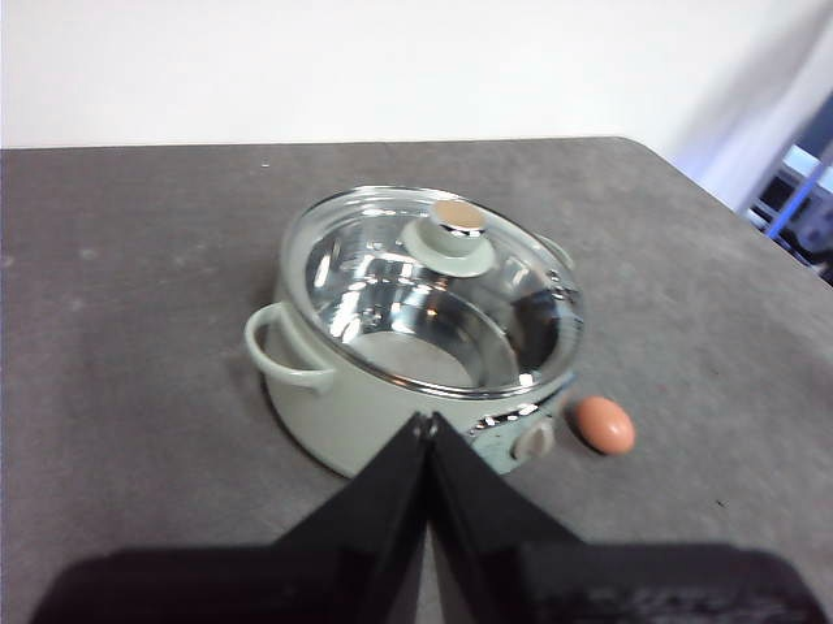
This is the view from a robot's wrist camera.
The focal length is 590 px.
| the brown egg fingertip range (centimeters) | 42.9 |
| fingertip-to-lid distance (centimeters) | 41.2 |
